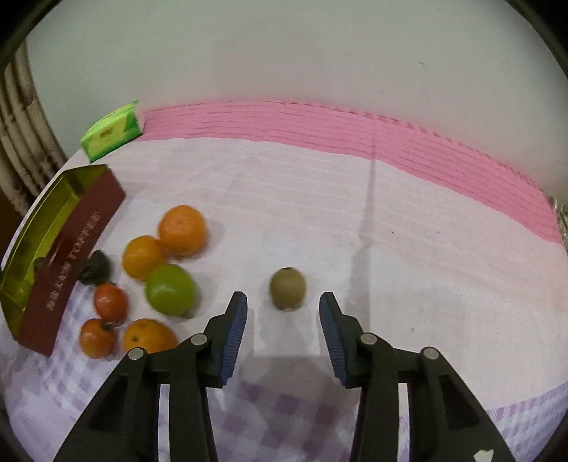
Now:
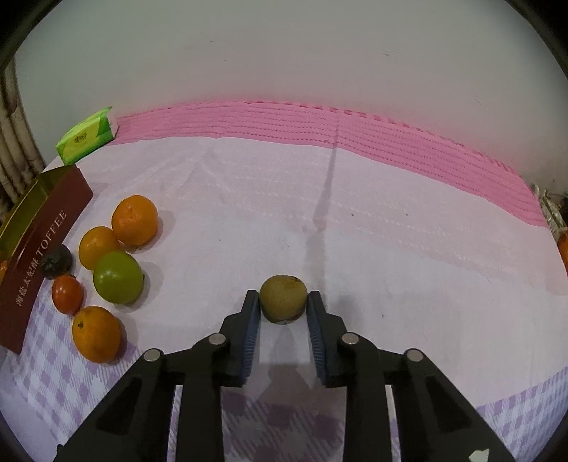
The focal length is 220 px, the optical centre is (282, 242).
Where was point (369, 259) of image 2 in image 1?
[406, 277]
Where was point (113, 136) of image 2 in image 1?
[140, 131]
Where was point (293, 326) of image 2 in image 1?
hidden
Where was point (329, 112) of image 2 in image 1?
[364, 118]
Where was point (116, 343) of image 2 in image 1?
hidden
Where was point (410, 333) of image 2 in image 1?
[435, 344]
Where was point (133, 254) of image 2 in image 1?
[182, 264]
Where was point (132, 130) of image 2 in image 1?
[161, 127]
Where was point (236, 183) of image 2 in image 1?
[282, 194]
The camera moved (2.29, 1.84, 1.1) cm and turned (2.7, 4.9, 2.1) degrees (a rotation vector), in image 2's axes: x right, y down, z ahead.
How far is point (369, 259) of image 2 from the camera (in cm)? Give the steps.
Same point in image 1: (406, 277)
Lens distortion: too large to triangulate
Depth by eye ≈ 14.4 cm
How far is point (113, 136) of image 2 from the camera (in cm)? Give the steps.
Same point in image 1: (140, 131)
Lens distortion: too large to triangulate
Depth by eye ≈ 29.3 cm
